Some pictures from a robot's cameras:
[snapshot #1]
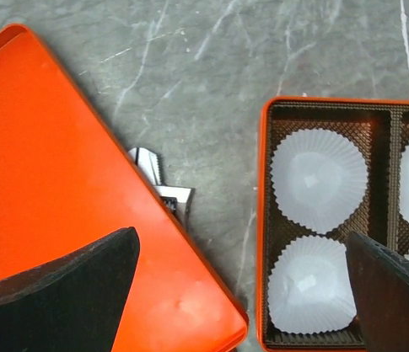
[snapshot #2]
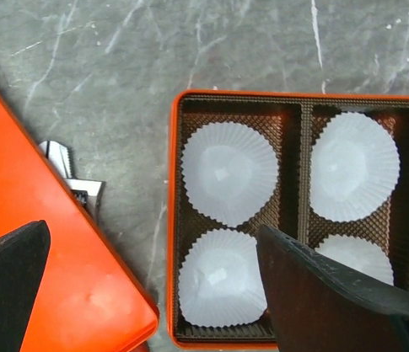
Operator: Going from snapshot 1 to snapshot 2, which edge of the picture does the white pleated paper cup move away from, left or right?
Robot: right
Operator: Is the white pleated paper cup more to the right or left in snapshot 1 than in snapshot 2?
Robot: right
